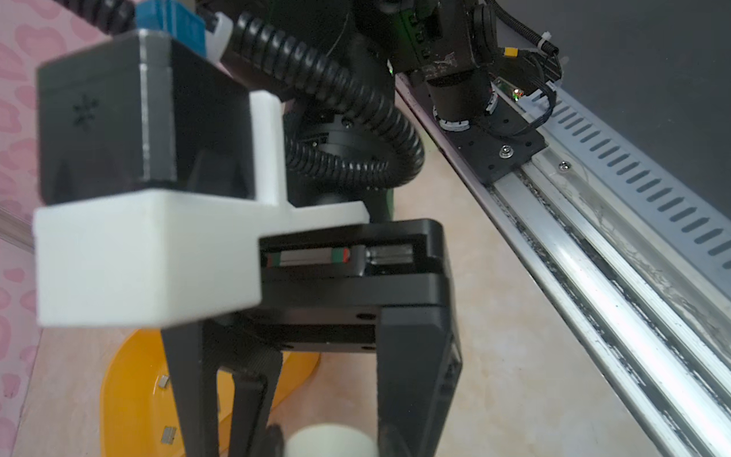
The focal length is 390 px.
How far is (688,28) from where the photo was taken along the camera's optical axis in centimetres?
40.6

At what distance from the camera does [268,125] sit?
0.275 ft

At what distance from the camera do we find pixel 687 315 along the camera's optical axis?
11.58 inches

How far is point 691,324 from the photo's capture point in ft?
0.95

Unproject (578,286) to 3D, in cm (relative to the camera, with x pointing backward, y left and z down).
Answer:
(-33.2, -17.0, 4.4)

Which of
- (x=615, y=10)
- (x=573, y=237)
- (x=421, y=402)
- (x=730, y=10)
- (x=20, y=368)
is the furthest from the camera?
(x=20, y=368)

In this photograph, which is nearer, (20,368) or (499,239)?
(499,239)

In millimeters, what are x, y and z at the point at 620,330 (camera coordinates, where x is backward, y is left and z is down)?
(-305, -186, 71)

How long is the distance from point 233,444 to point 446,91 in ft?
1.18

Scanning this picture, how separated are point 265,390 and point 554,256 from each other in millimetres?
279

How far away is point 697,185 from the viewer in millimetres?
333

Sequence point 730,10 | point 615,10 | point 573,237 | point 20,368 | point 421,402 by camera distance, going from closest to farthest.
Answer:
point 421,402
point 573,237
point 730,10
point 615,10
point 20,368

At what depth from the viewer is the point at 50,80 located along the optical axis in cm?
6.1

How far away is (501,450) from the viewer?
295 mm

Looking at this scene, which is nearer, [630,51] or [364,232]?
[364,232]

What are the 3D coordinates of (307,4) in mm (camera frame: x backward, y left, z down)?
(-134, 21, -74)

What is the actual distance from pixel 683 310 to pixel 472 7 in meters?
0.27

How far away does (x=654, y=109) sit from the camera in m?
0.38

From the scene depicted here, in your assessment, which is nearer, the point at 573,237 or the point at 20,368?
the point at 573,237

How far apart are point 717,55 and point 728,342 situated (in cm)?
25.1

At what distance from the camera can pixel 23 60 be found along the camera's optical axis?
21.13 inches

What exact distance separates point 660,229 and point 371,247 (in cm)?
30.3

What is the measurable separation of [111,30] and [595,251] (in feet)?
1.20
